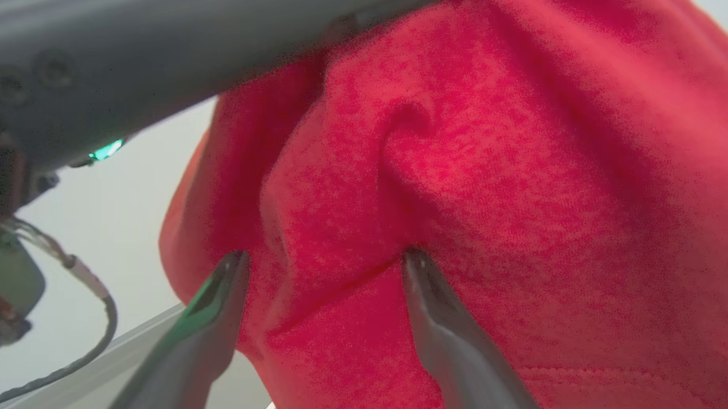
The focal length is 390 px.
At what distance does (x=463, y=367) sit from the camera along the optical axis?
0.072m

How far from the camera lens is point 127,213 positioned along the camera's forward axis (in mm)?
509

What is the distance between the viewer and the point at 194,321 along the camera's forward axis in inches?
2.95

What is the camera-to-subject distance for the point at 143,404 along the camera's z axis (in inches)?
2.18

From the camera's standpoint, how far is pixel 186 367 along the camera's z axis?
64 millimetres
